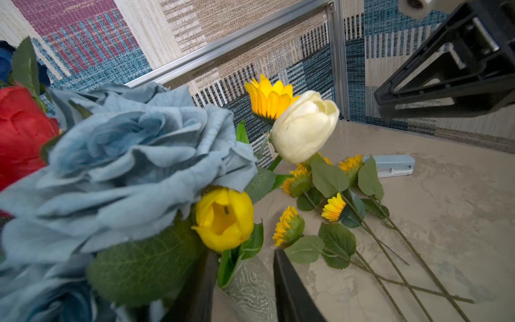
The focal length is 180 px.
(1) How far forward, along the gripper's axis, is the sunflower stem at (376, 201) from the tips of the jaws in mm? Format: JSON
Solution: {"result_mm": 244}
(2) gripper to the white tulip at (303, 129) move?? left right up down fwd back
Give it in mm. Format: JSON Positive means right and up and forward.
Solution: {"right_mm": 34, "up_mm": 51, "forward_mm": 48}
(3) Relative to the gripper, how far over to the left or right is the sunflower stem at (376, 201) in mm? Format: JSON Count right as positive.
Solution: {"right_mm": 277}
